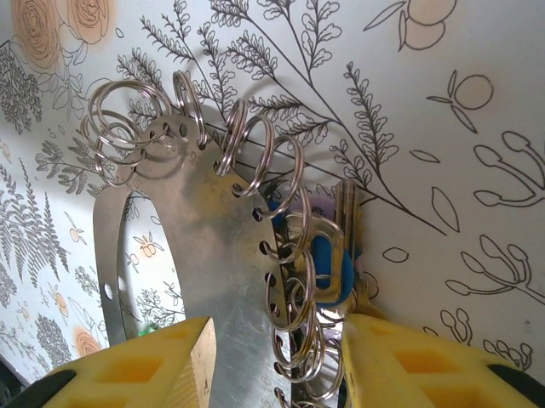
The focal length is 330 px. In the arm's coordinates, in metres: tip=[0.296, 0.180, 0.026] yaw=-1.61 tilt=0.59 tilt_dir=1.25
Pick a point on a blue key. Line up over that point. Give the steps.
Blue key: pixel (328, 264)
Going straight down, the gripper lands at: (288, 320)
Gap right in the image ~ 0.009 m
Gap up in the image ~ 0.018 m
Image right, in the arm's axes = (cos(yaw), sin(yaw)) = (cos(-1.61), sin(-1.61)) = (-0.039, -0.999)
Image up, in the arm's axes = (-sin(yaw), cos(yaw)) = (0.999, -0.039)
Move = gap right * image right + gap up * image up = 0.009 * (-0.039, -0.999) + 0.018 * (0.999, -0.039) = (0.018, -0.010) m
Goal = tip + move = (0.296, 0.180) + (0.018, -0.010) = (0.314, 0.170) m
Distance to move = sqrt(0.018**2 + (-0.010)**2) = 0.021 m
Already lined up (within 0.02 m)? 0.021 >= 0.02, so no
